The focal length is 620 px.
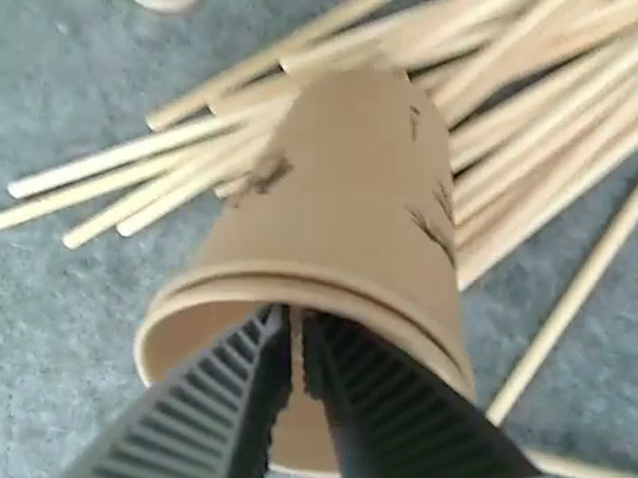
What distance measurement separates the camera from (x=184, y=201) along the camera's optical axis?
0.754ft

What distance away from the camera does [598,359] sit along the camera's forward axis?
0.210m

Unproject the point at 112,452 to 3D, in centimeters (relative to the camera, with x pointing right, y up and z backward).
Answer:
(-2.7, -2.8, -8.4)

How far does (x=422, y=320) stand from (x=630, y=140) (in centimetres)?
11.5

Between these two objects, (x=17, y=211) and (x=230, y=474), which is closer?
(x=230, y=474)

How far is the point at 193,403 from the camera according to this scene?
93 millimetres

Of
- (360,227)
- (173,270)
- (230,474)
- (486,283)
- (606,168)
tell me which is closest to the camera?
(230,474)

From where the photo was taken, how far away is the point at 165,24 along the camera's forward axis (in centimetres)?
21.9

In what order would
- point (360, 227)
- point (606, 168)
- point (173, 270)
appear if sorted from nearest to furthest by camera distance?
point (360, 227)
point (606, 168)
point (173, 270)

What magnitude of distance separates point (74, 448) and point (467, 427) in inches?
8.51

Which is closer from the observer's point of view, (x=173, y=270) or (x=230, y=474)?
(x=230, y=474)

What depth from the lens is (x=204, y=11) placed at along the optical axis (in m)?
0.216

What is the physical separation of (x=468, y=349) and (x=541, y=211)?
0.055m

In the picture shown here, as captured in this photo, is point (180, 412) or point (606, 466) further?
point (606, 466)

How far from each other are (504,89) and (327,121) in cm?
7.0

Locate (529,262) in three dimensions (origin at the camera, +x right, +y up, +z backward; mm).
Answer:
(71, -8, -208)

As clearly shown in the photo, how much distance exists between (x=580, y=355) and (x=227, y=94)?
150mm

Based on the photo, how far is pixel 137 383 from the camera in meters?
0.248

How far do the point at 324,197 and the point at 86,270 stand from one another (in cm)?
14.3

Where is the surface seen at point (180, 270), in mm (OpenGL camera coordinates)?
(-52, -12, -236)

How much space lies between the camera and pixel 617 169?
19.7 cm

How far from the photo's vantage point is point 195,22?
0.712 feet

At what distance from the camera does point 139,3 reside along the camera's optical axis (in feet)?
0.722
